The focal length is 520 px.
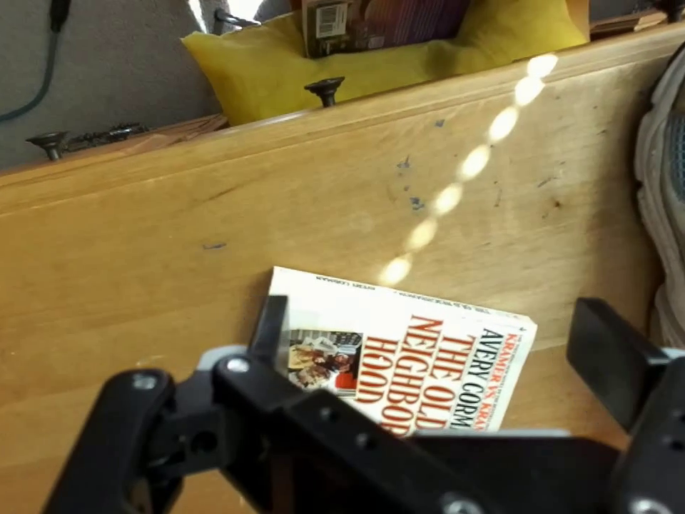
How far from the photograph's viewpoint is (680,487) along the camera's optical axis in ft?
0.244

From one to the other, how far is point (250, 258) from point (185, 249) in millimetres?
41

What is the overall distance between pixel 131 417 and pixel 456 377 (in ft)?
0.944

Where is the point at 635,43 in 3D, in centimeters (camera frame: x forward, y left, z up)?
(31.6, -17.3, 12.7)

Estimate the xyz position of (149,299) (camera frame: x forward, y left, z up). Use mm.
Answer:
(335, 125, -27)

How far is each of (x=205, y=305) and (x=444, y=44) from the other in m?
0.404

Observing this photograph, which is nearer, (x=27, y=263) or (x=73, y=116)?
(x=27, y=263)

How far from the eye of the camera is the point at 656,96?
0.307m

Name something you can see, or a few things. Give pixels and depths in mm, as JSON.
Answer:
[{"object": "white paperback book", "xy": [410, 350], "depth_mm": 344}]

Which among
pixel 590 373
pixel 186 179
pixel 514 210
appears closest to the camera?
pixel 590 373

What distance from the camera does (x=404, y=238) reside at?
338mm

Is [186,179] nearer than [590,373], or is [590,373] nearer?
[590,373]

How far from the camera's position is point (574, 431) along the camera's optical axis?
404 millimetres

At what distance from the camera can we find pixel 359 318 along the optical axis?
0.334 metres

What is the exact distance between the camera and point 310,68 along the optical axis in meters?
0.557

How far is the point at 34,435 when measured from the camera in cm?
36.0

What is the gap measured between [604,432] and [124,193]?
386 mm

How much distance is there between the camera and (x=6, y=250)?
0.317 meters
